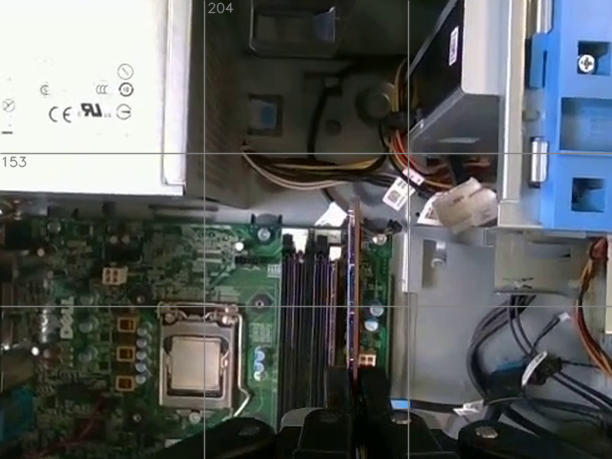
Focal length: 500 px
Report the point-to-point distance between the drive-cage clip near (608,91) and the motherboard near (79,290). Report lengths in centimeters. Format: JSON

{"value_cm": 29.8}

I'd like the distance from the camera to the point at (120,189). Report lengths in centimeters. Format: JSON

{"value_cm": 16.7}

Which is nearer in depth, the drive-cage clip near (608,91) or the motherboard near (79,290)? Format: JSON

{"value": "drive-cage clip"}

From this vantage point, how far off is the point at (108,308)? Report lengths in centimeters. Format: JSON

{"value_cm": 31.1}

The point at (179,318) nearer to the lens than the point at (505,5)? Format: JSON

{"value": false}

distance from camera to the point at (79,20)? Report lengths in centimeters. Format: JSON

{"value_cm": 16.7}

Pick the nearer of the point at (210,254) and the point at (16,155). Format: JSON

{"value": "point at (16,155)"}

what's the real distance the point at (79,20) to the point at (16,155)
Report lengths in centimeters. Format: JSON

{"value_cm": 5.0}

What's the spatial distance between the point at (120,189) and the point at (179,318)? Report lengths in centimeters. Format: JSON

{"value_cm": 15.7}

